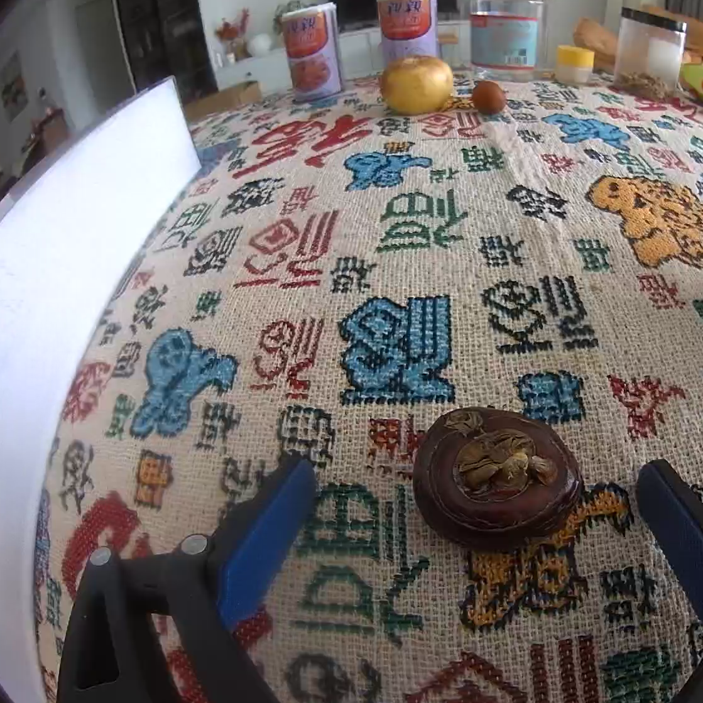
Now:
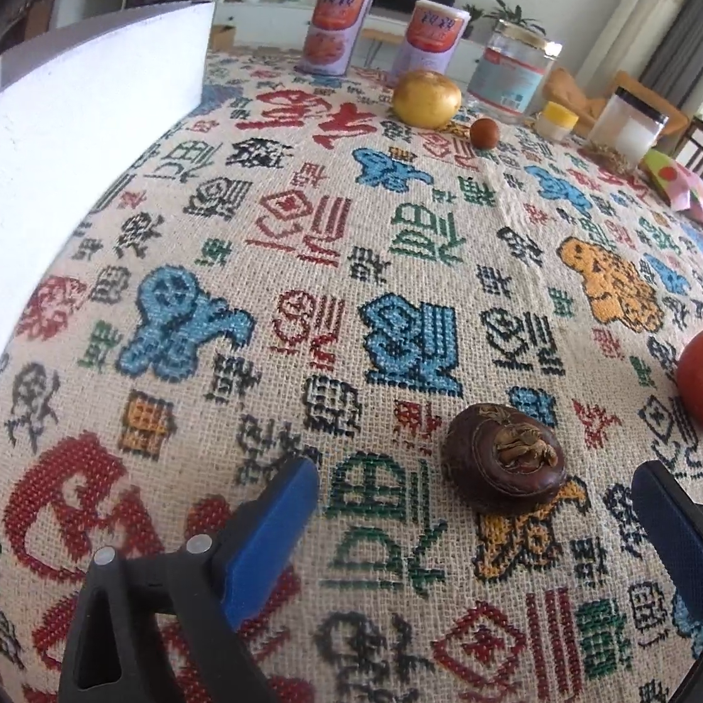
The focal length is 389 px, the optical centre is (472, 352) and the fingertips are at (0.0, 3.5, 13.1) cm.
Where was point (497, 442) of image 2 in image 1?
[460, 462]
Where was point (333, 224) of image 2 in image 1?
[318, 242]
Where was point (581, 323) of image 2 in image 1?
[621, 274]
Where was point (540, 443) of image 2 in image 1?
[517, 458]
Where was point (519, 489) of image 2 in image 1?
[490, 522]
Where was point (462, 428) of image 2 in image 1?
[428, 445]
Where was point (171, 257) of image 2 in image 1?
[172, 321]
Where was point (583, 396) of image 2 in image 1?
[626, 367]
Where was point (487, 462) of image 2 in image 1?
[447, 489]
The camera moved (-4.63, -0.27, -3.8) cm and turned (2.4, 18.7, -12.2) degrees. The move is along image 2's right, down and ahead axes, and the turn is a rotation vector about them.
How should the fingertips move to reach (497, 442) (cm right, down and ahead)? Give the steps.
In image 1: (460, 462)
Lens distortion: small
Corrected for the turn = (460, 462) rotated by (-2.4, -18.7, 12.2) degrees = (299, 469)
Disparity in x = 299 - 497 = -198 px
Pixels from centre = 299 - 472 = -173 px
Depth = (focal length * move right - pixels from centre * move ahead) / disparity = (389 * (-4.63) - (-173) * (-3.8)) / (-198) = (-1801.07 - 657.4) / (-198) = -2458.47 / (-198) = 12.4 cm
Right of the camera = (x - centre x) * depth / focal length = (497 - 472) * 12.4 / 389 = 0.8 cm
Down from the camera = (y - centre y) * depth / focal length = (442 - 352) * 12.4 / 389 = 2.9 cm
From the fingertips = (right, down, depth) - fingertips = (0.8, 2.9, 12.4) - (0.0, 3.5, 13.1) = (0.8, -0.6, -0.7) cm
Would closing now pinch that exact spot? yes
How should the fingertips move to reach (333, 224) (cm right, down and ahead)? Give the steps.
In image 1: (318, 242)
Lens distortion: noticeable, but triangulation still works here
Corrected for the turn = (318, 242) rotated by (-2.4, -18.7, 12.2) degrees = (181, 189)
Disparity in x = 181 - 333 = -152 px
Pixels from centre = 181 - 472 = -291 px
Depth = (focal length * move right - pixels from centre * move ahead) / disparity = (389 * (-4.63) - (-291) * (-3.8)) / (-152) = (-1801.07 - 1105.8) / (-152) = -2906.87 / (-152) = 19.1 cm
Right of the camera: about -7.5 cm
Down from the camera: about -6.9 cm
From the fingertips = (right, down, depth) - fingertips = (-7.5, -6.9, 19.1) - (0.0, 3.5, 13.1) = (-7.5, -10.4, 6.0) cm
Would closing now pinch that exact spot? no
